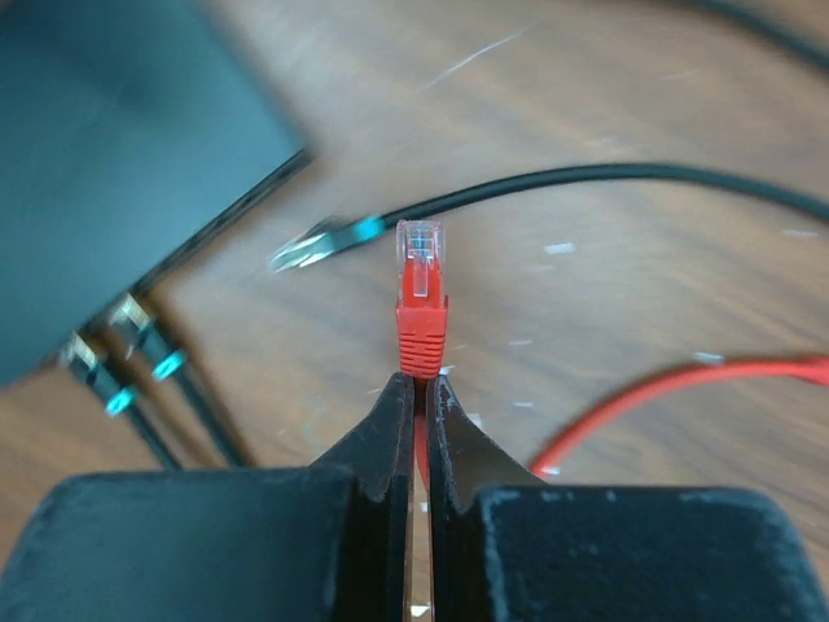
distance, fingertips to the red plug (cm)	3.1
